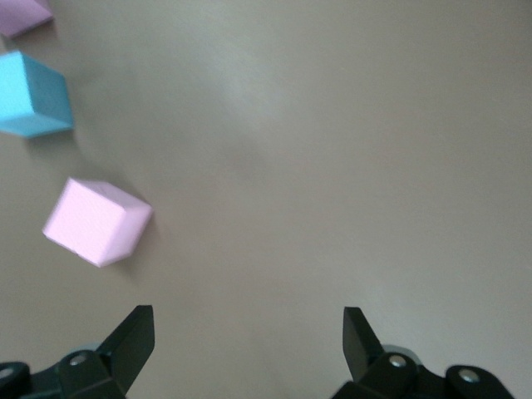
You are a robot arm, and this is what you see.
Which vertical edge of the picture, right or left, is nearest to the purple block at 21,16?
Left
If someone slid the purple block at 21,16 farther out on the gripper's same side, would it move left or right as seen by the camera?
Left
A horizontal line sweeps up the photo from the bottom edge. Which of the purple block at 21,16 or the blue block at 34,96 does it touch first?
The blue block
